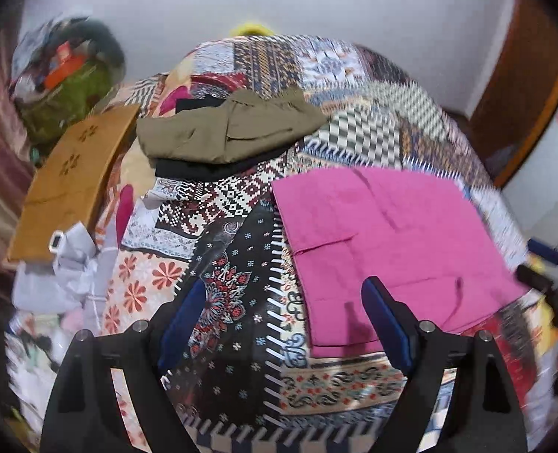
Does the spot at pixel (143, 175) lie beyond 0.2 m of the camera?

Yes.

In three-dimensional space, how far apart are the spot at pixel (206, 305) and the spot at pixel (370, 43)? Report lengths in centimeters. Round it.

Straight line: 175 cm.

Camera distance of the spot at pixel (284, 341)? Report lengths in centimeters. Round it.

Approximately 15 cm.

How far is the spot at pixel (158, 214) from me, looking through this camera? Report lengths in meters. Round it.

0.31 m or so.

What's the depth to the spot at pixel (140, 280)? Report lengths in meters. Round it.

It's about 0.24 m away.

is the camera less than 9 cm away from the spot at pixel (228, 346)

No.

